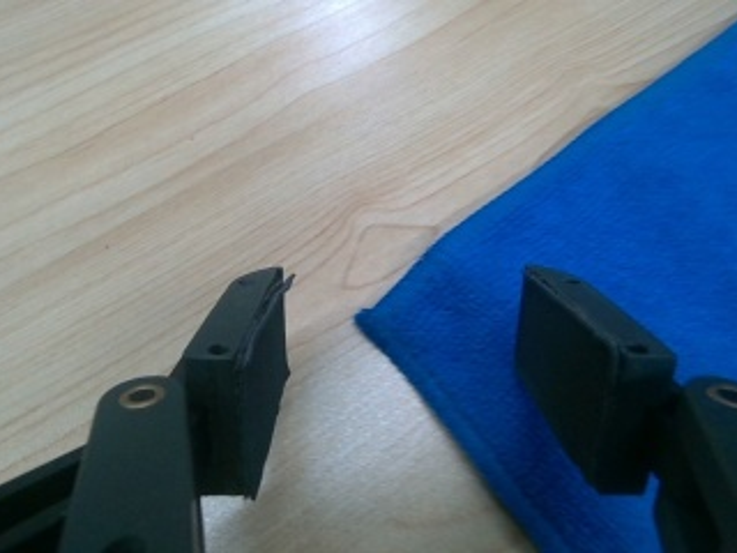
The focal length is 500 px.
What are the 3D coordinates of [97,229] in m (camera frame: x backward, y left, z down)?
(-0.136, 0.076, -0.013)

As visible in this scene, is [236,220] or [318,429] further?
[236,220]

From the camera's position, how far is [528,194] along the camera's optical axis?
0.145 meters

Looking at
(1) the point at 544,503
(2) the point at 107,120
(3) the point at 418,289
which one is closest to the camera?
(1) the point at 544,503

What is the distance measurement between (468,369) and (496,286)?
0.021 meters

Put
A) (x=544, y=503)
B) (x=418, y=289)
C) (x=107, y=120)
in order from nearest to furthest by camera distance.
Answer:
(x=544, y=503) → (x=418, y=289) → (x=107, y=120)

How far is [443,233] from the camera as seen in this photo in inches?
5.51

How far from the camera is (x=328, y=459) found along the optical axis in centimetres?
11.2

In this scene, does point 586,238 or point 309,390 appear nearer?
point 309,390

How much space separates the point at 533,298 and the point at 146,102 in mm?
134

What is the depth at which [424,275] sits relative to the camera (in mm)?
132

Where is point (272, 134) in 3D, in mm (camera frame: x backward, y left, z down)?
(-154, 30, -44)

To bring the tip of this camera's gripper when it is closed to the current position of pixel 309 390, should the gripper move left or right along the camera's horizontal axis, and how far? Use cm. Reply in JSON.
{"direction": "left", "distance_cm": 2.0}

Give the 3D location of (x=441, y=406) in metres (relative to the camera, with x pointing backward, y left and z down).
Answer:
(-0.118, -0.017, 0.031)

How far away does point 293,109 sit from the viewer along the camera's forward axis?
159 mm

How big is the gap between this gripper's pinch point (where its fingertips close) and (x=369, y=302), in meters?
0.017

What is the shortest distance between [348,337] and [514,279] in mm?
42

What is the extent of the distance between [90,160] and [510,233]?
0.124m

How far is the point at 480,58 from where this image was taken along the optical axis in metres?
0.172

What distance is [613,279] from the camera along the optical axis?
0.133 meters

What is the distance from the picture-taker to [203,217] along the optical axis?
0.457 feet

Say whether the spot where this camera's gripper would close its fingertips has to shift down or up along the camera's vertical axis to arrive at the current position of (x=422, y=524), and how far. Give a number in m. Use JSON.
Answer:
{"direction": "down", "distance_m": 0.046}

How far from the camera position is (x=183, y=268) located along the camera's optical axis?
132 mm

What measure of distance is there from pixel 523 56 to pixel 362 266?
100 mm

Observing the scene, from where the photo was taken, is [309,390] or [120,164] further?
[120,164]

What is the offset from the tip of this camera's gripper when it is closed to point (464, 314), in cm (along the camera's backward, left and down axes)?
(-1.4, -1.9, 0.2)
